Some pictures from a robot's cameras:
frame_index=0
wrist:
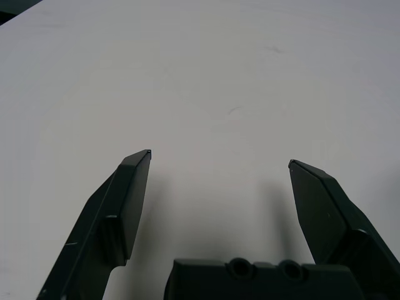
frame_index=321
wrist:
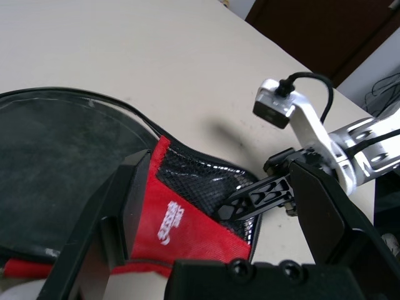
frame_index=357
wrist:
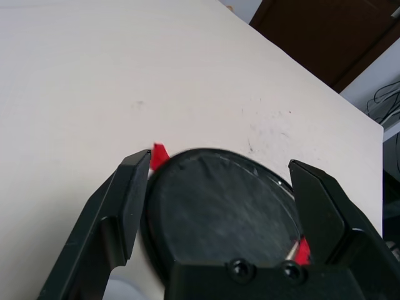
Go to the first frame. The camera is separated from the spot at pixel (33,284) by 13 cm.
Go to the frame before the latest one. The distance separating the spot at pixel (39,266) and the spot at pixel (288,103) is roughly 25 cm.
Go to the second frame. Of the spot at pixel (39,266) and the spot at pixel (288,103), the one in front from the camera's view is the spot at pixel (39,266).
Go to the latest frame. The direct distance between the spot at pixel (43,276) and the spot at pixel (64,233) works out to 3 cm.
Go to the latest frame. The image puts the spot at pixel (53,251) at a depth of 17 cm.
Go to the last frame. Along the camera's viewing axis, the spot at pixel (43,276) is 16 cm out.
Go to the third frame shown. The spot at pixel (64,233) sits 18 cm from the camera.
